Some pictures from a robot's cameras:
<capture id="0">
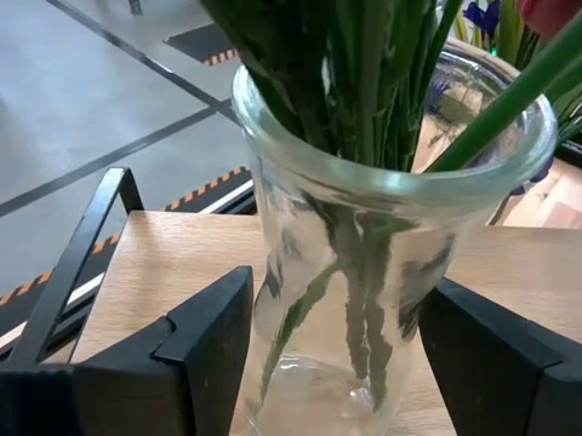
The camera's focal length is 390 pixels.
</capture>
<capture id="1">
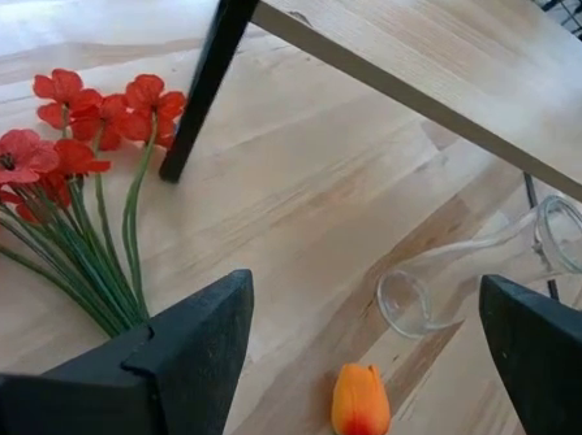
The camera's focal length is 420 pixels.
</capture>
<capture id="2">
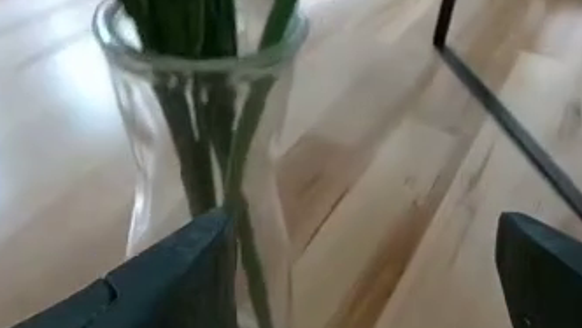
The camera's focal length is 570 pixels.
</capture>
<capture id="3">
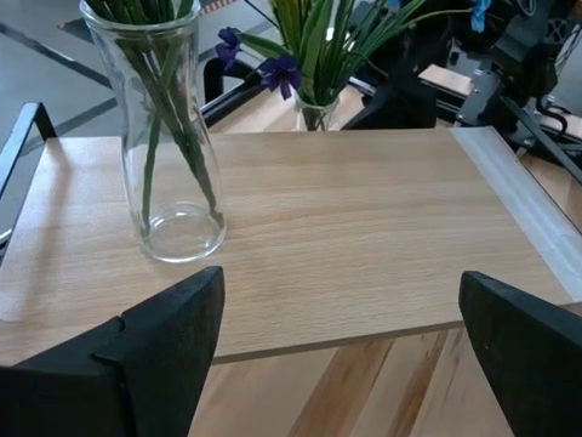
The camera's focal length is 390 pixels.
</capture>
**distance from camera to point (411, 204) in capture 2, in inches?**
11.7

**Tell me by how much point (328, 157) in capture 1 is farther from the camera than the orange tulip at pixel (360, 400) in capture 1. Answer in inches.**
4.5

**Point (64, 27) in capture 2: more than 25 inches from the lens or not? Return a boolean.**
false

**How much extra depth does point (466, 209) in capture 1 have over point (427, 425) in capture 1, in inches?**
4.8

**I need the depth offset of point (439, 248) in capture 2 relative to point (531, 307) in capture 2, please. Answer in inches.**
7.2

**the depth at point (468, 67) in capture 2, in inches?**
16.1

